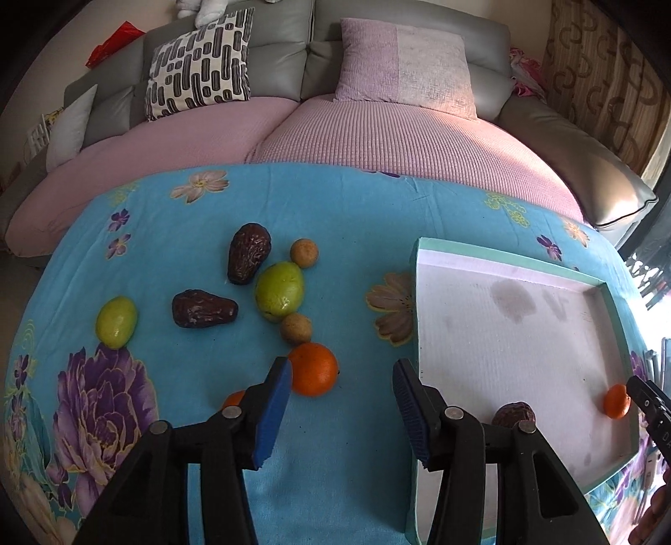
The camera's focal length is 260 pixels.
pixel <181, 139> camera distance	16.3 inches
larger camera distance pixel <427, 108> or pixel <471, 273>	pixel <427, 108>
pixel <546, 359> z distance from camera	7.1 inches
pixel <206, 137> camera range	16.4 inches
measured depth of pixel <483, 385>	6.7 inches
pixel <168, 132> camera range	17.4 inches
